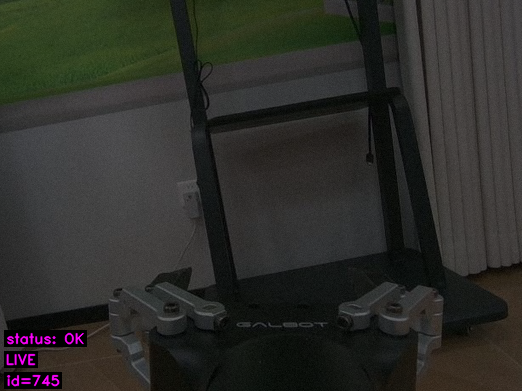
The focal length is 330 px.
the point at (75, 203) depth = 109.6 cm
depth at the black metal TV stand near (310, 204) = 112.9 cm
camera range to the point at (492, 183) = 98.6 cm
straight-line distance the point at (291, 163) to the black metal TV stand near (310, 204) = 15.1 cm
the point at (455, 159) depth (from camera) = 97.0 cm
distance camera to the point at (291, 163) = 110.7 cm
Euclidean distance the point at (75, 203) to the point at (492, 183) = 131.0 cm
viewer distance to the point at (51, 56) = 102.8 cm
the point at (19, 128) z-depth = 105.5 cm
